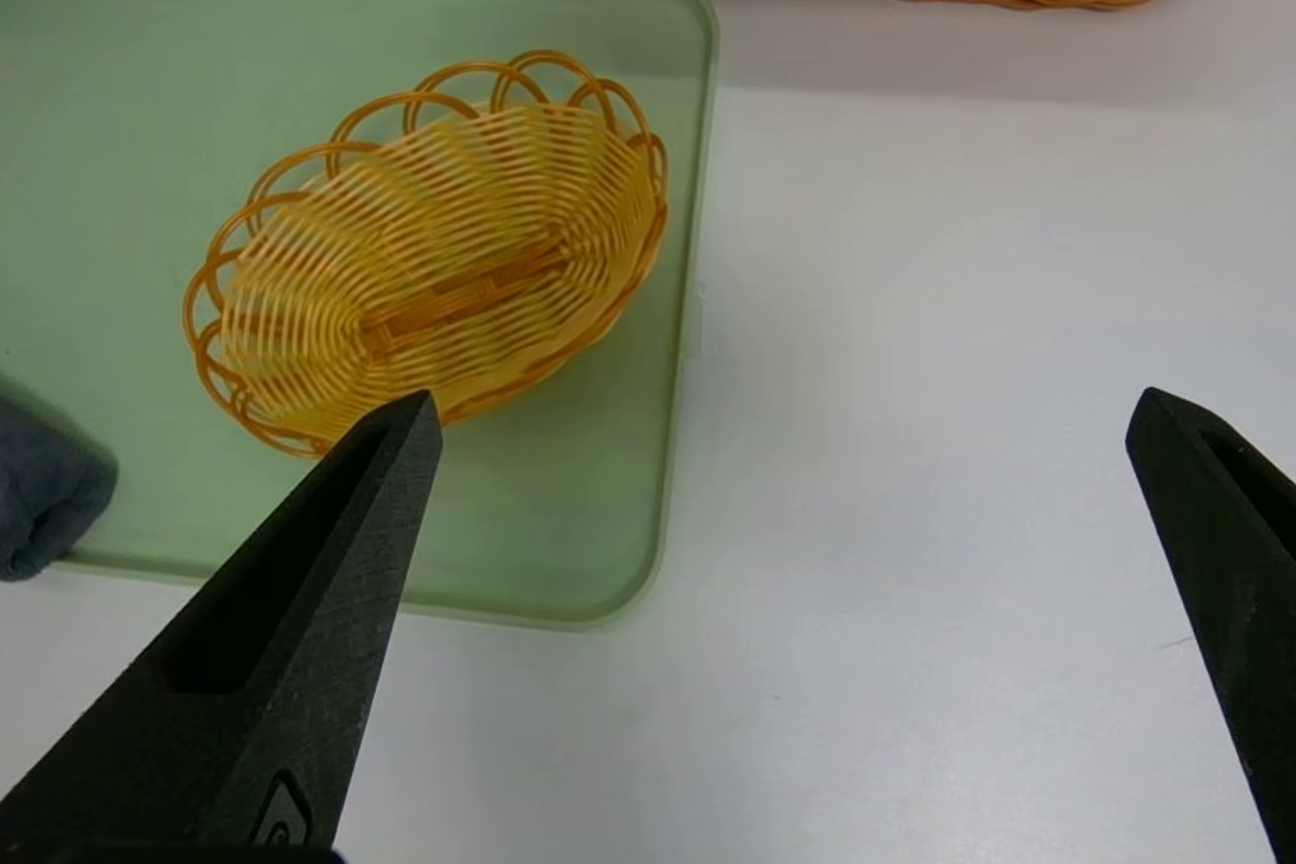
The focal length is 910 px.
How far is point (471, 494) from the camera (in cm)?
35.9
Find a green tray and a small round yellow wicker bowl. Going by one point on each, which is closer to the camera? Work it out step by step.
Green tray: pixel (80, 88), depth ≈ 39.2 cm
Small round yellow wicker bowl: pixel (433, 252), depth ≈ 35.2 cm
Depths: 35.2 < 39.2
Closer to the camera: small round yellow wicker bowl
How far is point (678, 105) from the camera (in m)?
0.370
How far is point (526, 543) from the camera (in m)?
0.355
